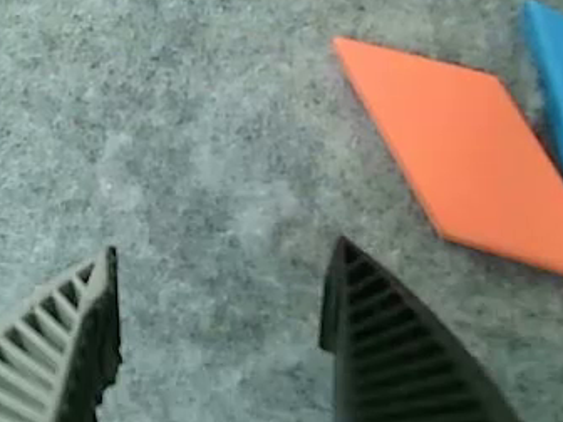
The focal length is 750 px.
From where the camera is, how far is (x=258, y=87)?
0.567 feet

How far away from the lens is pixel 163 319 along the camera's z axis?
0.165 meters

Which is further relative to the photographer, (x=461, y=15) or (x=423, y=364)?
(x=461, y=15)

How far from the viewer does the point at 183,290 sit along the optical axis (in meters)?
0.166

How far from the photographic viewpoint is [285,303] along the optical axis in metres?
0.165

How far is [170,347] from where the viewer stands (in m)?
0.164

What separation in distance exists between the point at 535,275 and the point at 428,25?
59mm

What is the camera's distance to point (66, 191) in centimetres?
17.0

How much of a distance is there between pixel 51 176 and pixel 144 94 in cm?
2.9

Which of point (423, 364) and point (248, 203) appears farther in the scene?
point (248, 203)

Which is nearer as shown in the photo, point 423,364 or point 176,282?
point 423,364

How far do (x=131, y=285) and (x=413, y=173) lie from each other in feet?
0.215

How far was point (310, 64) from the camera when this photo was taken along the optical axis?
17.3 centimetres

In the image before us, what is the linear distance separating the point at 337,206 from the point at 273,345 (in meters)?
0.033

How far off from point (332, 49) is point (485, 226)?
0.052m

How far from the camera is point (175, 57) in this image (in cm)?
17.5

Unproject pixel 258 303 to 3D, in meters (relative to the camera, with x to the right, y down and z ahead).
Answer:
(-0.005, 0.020, 0.165)

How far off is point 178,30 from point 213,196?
0.041 metres

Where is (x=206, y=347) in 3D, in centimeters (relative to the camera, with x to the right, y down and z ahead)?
(-1.6, 3.0, 16.4)

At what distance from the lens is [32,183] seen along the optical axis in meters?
0.171

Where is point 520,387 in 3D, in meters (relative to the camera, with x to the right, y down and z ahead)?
(0.048, 0.036, 0.161)
